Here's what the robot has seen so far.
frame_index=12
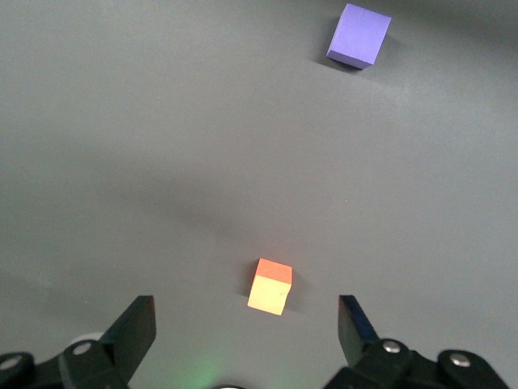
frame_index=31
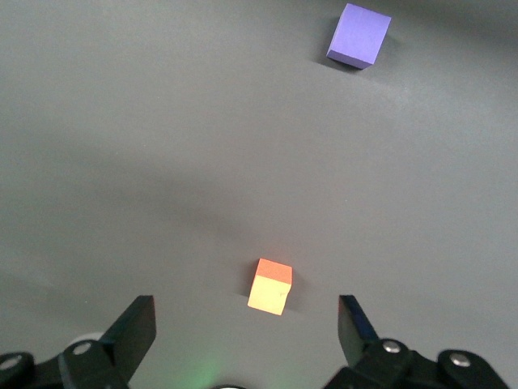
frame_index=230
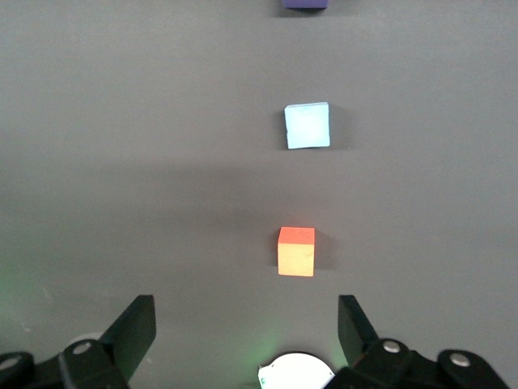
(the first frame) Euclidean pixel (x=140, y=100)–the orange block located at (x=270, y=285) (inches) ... 14.8
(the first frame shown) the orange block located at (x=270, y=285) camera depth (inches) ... 20.4
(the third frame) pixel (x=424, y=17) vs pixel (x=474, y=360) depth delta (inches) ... 13.3
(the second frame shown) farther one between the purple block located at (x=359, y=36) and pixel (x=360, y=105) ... pixel (x=360, y=105)
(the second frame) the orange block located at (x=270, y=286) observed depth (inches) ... 20.4
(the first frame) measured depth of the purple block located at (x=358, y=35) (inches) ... 16.3
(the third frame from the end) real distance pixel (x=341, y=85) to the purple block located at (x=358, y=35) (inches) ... 3.2
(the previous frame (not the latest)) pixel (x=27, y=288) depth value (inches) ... 24.8
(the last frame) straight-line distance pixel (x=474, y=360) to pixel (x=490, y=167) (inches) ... 19.6
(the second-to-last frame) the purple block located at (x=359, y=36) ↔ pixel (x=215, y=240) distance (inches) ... 15.5
